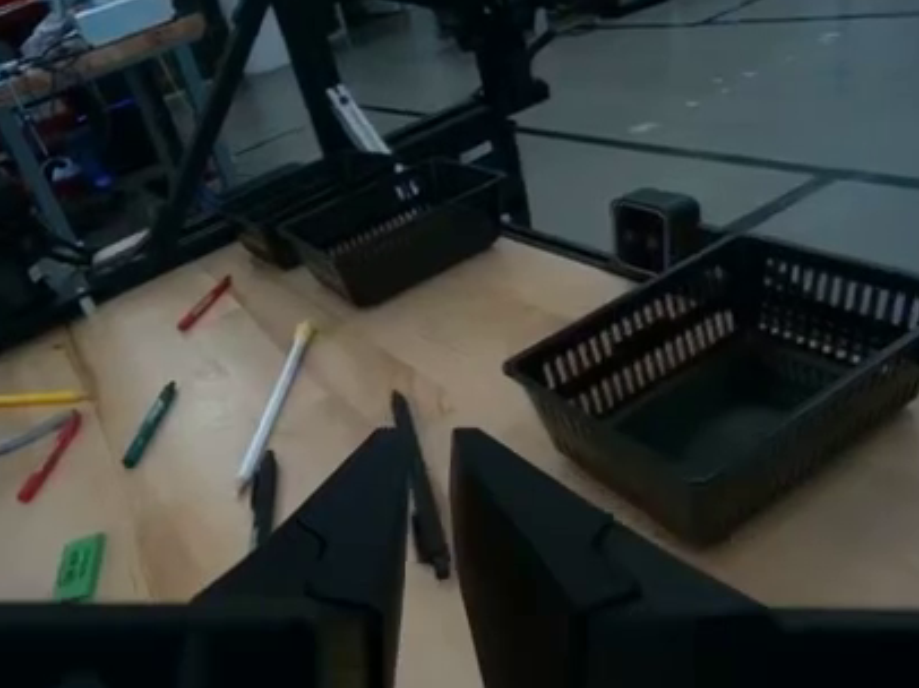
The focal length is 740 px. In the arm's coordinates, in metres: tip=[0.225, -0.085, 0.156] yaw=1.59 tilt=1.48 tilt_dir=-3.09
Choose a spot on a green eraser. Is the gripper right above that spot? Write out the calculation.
Green eraser: at (80, 569)
Spot straight below the gripper: below the picture
Offset right in the picture ≈ -0.215 m
Offset up in the picture ≈ 0.196 m
Picture right, in the arm's axes = (cos(yaw), sin(yaw)) = (cos(1.59), sin(1.59)) = (-0.019, 1.000)
Picture up, in the arm's axes = (-sin(yaw), cos(yaw)) = (-1.000, -0.019)
Move = offset right × picture right + offset up × picture up = -0.215 × (-0.019, 1.000) + 0.196 × (-1.000, -0.019) = (-0.192, -0.219) m
New position = tip + move = (0.225, -0.085) + (-0.192, -0.219) = (0.033, -0.304) m
Distance to move = √((-0.192)² + (-0.219)²) = 0.291 m
Lined up (within 0.02 m)? 0.291 ≥ 0.02, so no
